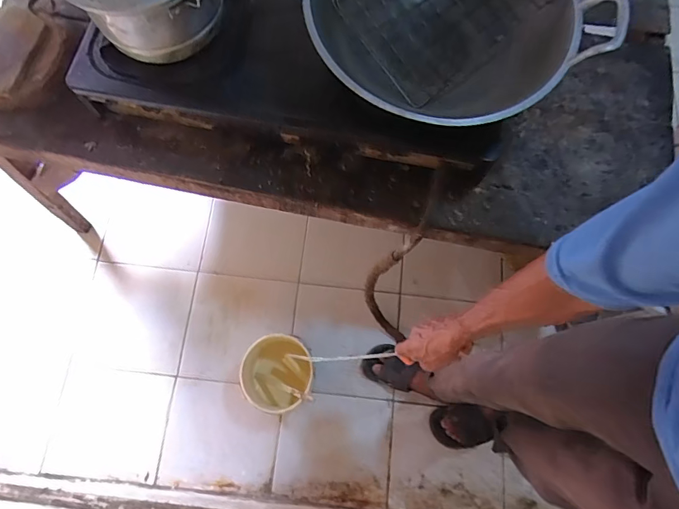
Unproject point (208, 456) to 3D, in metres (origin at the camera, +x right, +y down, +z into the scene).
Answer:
(-0.346, 0.534, 1.157)

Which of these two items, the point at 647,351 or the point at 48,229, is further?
the point at 48,229

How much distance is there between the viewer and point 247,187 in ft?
2.58

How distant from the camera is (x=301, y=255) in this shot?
1.23 metres

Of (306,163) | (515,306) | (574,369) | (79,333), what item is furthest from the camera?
(79,333)

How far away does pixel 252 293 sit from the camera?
1.28 metres

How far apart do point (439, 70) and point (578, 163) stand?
35.0cm

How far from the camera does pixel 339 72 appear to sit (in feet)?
1.87

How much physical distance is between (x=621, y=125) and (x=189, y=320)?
113.4 centimetres

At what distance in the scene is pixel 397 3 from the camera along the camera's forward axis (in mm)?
670

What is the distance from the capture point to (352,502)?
1118 millimetres

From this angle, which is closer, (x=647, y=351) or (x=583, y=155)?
(x=647, y=351)

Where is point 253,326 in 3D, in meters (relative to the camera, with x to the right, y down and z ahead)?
(-0.245, 0.205, 1.252)

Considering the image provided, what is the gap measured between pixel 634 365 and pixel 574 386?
0.281 feet

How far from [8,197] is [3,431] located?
0.66m

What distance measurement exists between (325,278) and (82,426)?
0.76 meters

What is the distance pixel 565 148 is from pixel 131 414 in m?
1.23

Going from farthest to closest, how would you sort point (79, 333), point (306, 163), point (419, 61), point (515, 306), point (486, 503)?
1. point (79, 333)
2. point (486, 503)
3. point (306, 163)
4. point (419, 61)
5. point (515, 306)

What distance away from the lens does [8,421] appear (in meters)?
1.18

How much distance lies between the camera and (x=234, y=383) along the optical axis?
120.7cm

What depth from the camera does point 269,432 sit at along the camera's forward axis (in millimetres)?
1174

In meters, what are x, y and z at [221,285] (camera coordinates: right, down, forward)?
(-0.341, 0.090, 1.271)

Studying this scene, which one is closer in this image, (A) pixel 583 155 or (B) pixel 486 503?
(A) pixel 583 155
